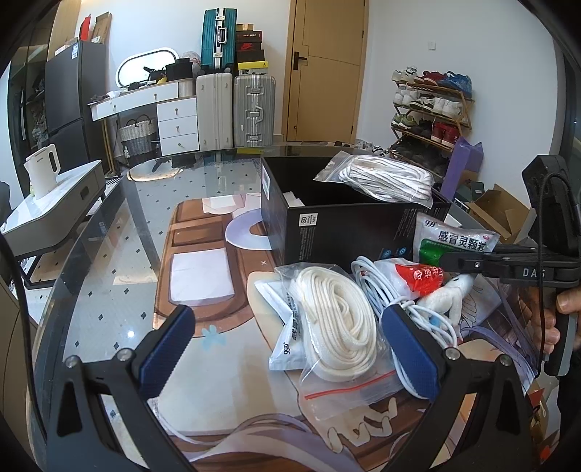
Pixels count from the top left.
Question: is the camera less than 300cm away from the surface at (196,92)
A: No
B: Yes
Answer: B: Yes

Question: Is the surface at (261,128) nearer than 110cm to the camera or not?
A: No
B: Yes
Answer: A: No

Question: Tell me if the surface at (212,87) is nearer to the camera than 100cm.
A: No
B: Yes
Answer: A: No

